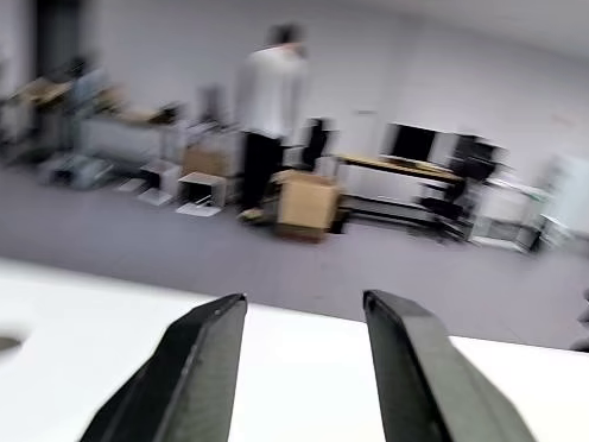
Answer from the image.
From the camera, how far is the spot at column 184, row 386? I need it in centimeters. Depth: 6.0 centimeters.
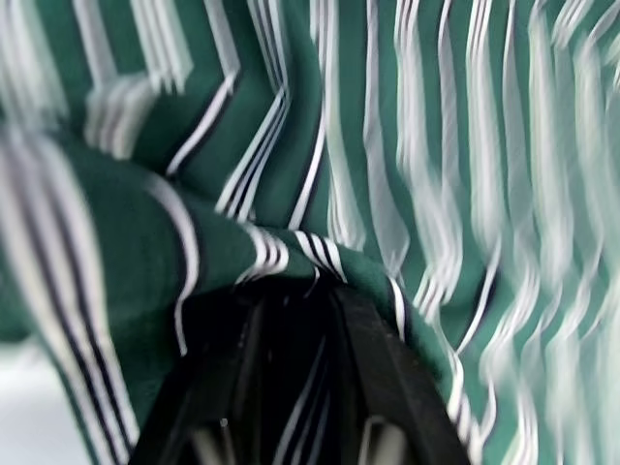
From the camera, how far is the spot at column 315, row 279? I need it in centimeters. Depth: 8.5 centimeters.
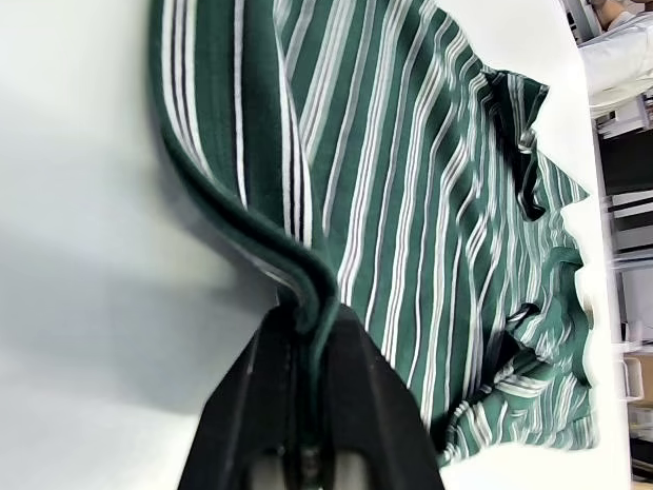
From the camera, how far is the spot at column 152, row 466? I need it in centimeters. Depth: 8.3 centimeters.
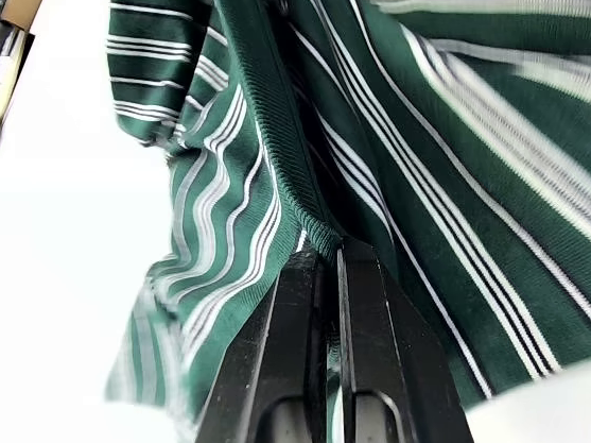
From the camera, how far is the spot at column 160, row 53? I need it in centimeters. Depth: 21.2 centimeters.
